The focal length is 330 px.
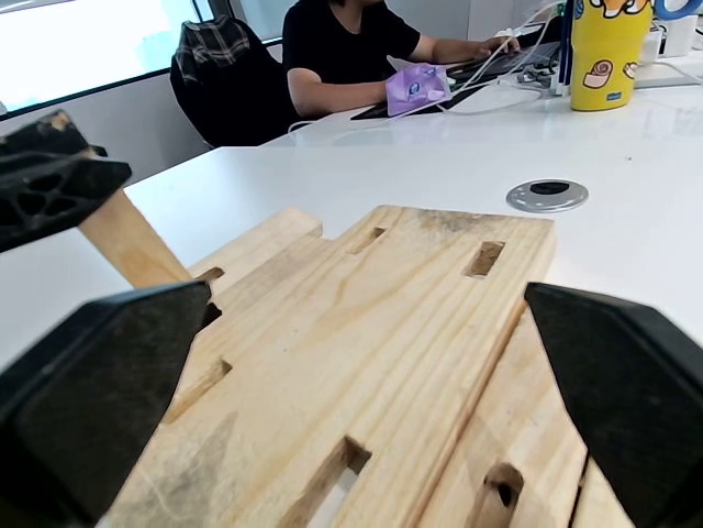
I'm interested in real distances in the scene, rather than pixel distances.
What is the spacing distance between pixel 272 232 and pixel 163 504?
0.207 metres

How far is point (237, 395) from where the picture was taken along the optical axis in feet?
0.484

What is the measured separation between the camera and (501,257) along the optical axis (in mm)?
185

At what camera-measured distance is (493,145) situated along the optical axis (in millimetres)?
406

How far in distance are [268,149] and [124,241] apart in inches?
23.41

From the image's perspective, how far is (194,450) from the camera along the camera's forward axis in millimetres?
130

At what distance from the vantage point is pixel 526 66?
0.742m

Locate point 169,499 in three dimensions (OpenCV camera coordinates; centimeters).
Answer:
(-6.5, 7.6, 11.6)

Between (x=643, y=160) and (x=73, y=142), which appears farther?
(x=643, y=160)

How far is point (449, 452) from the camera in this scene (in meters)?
0.110

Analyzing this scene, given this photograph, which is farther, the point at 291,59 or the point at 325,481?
the point at 291,59

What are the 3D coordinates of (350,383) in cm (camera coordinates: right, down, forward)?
(-0.2, 4.3, 14.0)

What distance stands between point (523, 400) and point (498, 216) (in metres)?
0.139

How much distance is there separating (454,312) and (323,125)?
0.732 metres

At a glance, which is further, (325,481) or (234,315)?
(234,315)

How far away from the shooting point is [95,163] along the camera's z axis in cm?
13.4

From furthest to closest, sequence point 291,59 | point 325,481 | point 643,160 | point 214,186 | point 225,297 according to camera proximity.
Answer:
point 291,59, point 214,186, point 643,160, point 225,297, point 325,481

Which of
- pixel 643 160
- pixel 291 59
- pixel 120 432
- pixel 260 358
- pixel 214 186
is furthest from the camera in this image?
pixel 291 59

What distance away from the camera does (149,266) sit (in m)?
0.174

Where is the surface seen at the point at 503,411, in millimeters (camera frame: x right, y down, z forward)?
(51, 45, 116)

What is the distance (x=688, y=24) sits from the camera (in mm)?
426

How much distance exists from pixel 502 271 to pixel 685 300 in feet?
0.290

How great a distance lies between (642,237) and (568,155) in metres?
0.162
